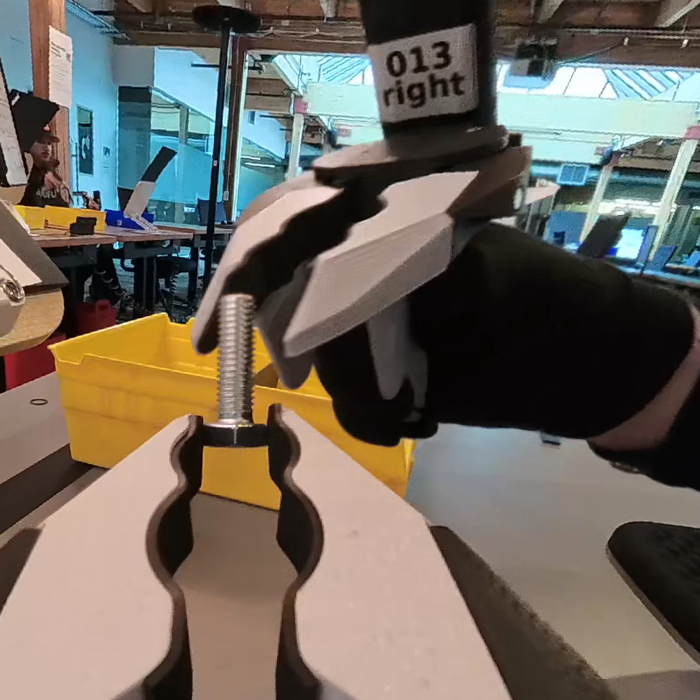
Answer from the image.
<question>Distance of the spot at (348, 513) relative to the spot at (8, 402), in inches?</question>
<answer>It comes to 23.8 inches.</answer>
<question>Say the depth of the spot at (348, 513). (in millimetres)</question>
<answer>Maybe 95 millimetres.</answer>
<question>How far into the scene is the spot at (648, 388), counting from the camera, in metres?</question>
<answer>I'd say 0.292 metres.</answer>
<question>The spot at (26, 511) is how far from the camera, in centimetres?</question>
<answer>Looks like 36.1 centimetres.</answer>
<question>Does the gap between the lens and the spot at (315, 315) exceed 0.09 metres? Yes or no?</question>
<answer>yes</answer>
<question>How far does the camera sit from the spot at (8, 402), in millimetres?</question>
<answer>Approximately 567 millimetres.</answer>
